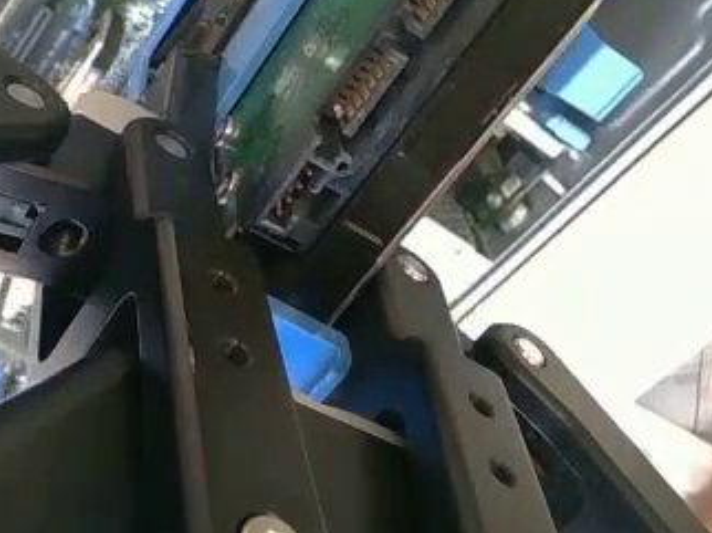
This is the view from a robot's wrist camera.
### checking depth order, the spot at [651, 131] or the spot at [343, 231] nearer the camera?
spot at [343, 231]

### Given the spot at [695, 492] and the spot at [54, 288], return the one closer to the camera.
spot at [54, 288]

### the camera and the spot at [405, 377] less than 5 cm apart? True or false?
false

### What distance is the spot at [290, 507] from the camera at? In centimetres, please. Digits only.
7.3

